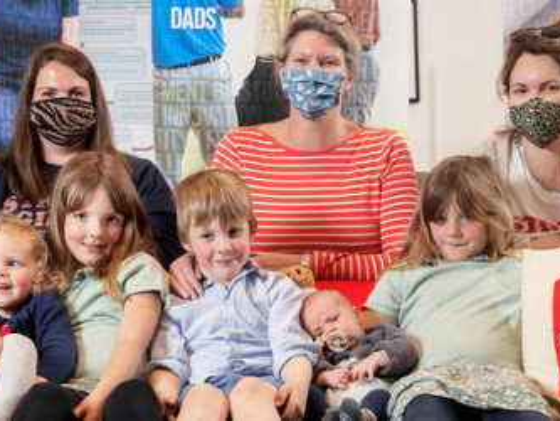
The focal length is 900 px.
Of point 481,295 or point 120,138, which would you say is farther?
point 120,138

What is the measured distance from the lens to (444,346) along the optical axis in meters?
2.08

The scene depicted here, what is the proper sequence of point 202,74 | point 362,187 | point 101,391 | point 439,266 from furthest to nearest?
point 202,74
point 362,187
point 439,266
point 101,391

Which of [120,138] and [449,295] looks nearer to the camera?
[449,295]

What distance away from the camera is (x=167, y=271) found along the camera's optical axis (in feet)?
7.49

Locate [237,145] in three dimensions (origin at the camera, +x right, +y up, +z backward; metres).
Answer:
(-0.13, 0.20, -2.73)

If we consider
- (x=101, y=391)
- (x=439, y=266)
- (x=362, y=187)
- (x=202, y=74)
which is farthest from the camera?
(x=202, y=74)

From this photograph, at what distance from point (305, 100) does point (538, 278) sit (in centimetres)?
92

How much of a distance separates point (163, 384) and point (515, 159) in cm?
128

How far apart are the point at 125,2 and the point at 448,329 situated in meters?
2.13

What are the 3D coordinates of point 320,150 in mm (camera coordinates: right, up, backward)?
(122, 180, -2698)

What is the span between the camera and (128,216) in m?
2.19

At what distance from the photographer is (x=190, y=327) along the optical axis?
6.81ft

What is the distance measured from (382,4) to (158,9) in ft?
2.92

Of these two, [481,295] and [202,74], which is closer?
[481,295]

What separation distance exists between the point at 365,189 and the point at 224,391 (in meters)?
0.89

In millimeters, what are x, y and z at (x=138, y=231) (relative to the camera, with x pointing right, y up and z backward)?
(-347, -52, -2212)

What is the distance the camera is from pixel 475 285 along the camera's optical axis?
217cm

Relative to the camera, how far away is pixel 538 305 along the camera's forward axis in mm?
2021

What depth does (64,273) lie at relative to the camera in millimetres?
2179

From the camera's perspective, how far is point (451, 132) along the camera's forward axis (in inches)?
141

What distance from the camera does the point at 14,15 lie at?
3.60 meters

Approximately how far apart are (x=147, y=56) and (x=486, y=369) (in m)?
2.11
